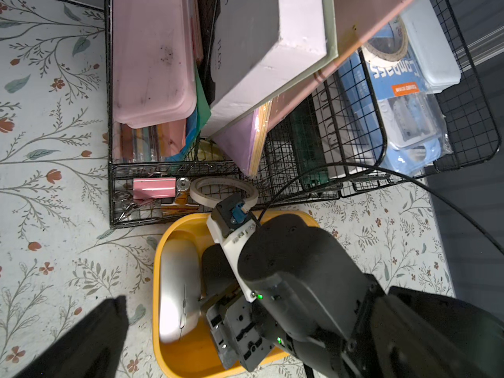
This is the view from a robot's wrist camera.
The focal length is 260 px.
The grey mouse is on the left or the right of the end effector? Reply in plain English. To bring the tool in line with the grey mouse, nudge it left.
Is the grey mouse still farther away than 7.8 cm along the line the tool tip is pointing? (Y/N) Y
